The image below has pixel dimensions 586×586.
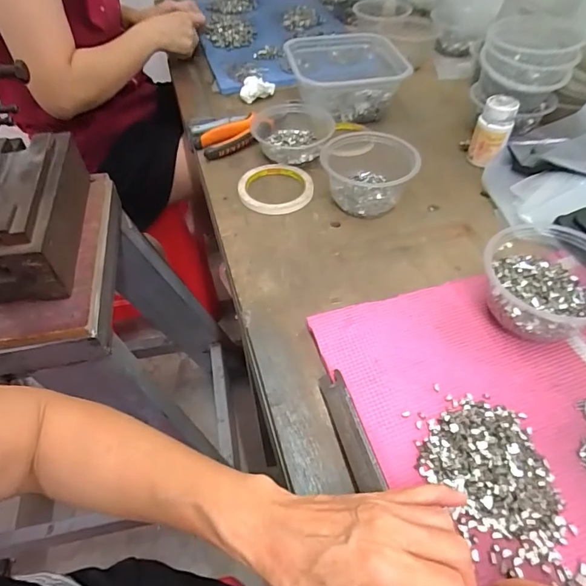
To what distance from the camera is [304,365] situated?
1.296ft

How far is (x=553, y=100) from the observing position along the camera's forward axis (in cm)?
57.1

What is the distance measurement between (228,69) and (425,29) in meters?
0.415

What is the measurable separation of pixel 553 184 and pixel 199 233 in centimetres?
94.2

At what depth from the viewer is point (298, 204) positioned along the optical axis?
0.539 m

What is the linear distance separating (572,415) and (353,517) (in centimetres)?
21.6

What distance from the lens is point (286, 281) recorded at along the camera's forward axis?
46.6 centimetres

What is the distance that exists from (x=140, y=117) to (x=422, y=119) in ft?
1.743

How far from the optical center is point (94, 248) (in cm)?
55.8

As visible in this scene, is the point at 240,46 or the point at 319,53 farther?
the point at 240,46

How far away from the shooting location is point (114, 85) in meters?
0.702

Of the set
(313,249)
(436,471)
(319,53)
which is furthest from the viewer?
(319,53)

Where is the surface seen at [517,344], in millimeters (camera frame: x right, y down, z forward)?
(208, 47, 396)

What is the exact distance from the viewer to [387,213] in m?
0.526

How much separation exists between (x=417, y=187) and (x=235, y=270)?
26.7cm

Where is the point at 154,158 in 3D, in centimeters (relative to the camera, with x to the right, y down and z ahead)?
(-28.3, -27.4, 87.3)

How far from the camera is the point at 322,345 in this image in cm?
39.5

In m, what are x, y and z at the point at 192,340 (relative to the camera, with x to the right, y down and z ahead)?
(-0.241, 0.113, 1.019)

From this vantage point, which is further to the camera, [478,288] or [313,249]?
[313,249]

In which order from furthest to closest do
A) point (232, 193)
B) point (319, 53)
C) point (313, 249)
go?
point (319, 53), point (232, 193), point (313, 249)

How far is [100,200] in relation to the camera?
627mm

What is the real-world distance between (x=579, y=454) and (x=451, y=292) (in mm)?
176

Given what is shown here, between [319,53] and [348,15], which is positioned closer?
[319,53]
